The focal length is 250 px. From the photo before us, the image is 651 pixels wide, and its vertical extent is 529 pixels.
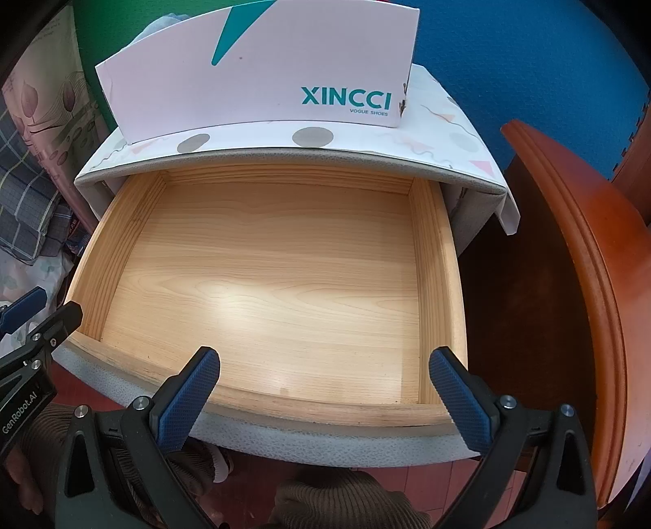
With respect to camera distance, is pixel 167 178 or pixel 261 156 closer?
pixel 261 156

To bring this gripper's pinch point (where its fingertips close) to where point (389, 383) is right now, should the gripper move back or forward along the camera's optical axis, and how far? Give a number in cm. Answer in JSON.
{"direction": "forward", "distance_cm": 9.6}

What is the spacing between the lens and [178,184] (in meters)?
0.336

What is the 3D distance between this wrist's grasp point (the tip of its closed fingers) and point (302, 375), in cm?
11.6

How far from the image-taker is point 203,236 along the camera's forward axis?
295 mm

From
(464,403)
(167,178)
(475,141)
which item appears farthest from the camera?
(167,178)

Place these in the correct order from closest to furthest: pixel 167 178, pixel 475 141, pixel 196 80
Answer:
pixel 196 80 < pixel 475 141 < pixel 167 178

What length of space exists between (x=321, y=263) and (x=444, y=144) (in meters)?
0.180

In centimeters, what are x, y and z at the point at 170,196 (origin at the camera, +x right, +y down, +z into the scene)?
(-24.3, -12.7, 32.9)

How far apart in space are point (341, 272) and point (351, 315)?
5.0 cm

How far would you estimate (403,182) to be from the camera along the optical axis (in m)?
0.312

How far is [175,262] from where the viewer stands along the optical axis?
0.278 metres

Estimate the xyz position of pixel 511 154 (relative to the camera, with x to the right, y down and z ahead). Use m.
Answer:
(0.491, -0.323, 0.466)

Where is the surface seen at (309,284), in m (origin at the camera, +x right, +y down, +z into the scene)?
(-0.016, 0.007, 0.270)

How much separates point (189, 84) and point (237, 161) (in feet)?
0.302

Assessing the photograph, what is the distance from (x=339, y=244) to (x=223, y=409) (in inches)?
8.44

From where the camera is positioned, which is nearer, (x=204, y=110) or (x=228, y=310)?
(x=204, y=110)

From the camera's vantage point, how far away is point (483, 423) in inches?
2.20

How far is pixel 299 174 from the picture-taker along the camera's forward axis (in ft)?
1.055

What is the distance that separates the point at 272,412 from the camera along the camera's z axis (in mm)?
145

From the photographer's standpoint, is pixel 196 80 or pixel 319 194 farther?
pixel 319 194

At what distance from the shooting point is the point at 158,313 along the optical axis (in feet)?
0.810

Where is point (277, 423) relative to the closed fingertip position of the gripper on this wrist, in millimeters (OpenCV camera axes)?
(-33, 61, 16)

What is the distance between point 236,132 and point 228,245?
0.147 metres

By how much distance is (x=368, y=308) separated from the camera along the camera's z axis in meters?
0.259

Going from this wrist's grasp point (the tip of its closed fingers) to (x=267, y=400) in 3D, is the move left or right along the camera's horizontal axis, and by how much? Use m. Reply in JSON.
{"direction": "left", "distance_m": 0.040}

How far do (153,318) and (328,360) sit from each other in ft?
0.682
